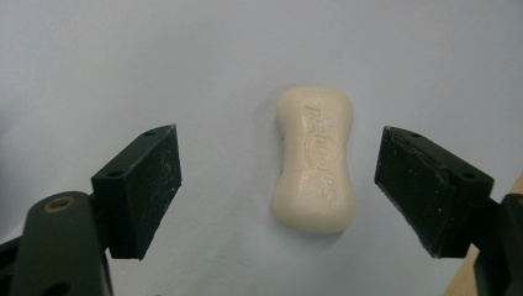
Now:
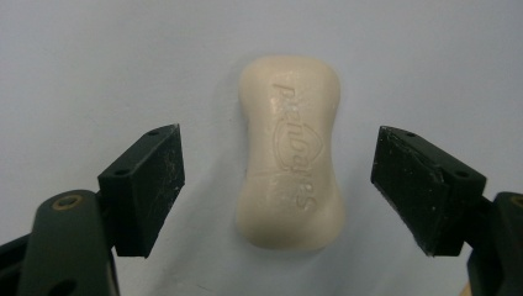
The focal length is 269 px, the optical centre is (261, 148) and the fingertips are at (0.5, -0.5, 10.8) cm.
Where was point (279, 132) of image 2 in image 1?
[309, 141]
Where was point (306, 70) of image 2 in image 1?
[330, 97]
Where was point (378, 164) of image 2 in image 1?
[381, 165]
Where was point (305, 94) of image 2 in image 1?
[328, 114]
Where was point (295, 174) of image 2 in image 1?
[320, 171]
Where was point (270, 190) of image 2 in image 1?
[302, 182]
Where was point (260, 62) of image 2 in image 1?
[294, 90]
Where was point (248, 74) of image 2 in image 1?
[285, 98]
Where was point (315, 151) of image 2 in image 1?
[335, 155]
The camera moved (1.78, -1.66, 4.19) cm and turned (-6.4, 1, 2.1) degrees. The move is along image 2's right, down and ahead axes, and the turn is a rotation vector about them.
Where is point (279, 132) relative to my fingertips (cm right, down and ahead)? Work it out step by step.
Same point in image 1: (309, 141)
Lens distortion: small
Without the rotation = (309, 141) rotated by (6.4, -1, -2.1) degrees = (304, 109)
Parallax in x = 304 − 279 = 25 px
Pixels from centre = 304 − 261 = 43 px
Depth = (focal length × move right − pixels from centre × move ahead) / parallax = (269 × 1.78 − 43 × 4.19) / 25 = (478.82 − 180.17) / 25 = 298.65 / 25 = 11.9 cm
Right of the camera = (x − centre x) × depth / focal length = (279 − 261) × 11.9 / 269 = 0.8 cm
Down from the camera = (y − centre y) × depth / focal length = (132 − 148) × 11.9 / 269 = -0.7 cm
Offset = (right, down, depth) − fingertips = (0.8, -0.7, 11.9) − (0.5, -0.5, 10.8) = (0.3, -0.2, 1.1) cm
Between the fingers? maybe
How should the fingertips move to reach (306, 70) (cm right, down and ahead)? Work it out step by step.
Same point in image 1: (330, 97)
Lens distortion: small
Without the rotation = (330, 97) rotated by (6.4, -1, -2.1) degrees = (324, 63)
Parallax in x = 324 − 306 = 18 px
Pixels from centre = 324 − 261 = 63 px
Depth = (focal length × move right − pixels from centre × move ahead) / parallax = (269 × 1.78 − 63 × 4.19) / 18 = (478.82 − 263.97) / 18 = 214.85 / 18 = 11.9 cm
Right of the camera = (x − centre x) × depth / focal length = (306 − 261) × 11.9 / 269 = 2.0 cm
Down from the camera = (y − centre y) × depth / focal length = (70 − 148) × 11.9 / 269 = -3.5 cm
Offset = (right, down, depth) − fingertips = (2.0, -3.5, 11.9) − (0.5, -0.5, 10.8) = (1.5, -3.0, 1.1) cm
Between the fingers? no
